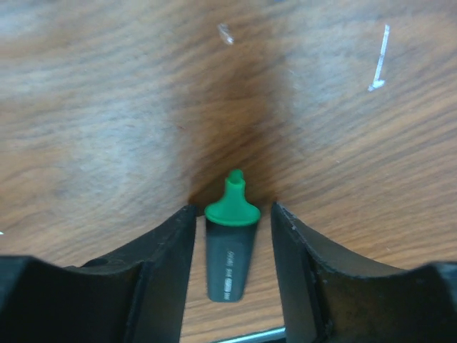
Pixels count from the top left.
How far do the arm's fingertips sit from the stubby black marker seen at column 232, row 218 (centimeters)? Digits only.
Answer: 0.7
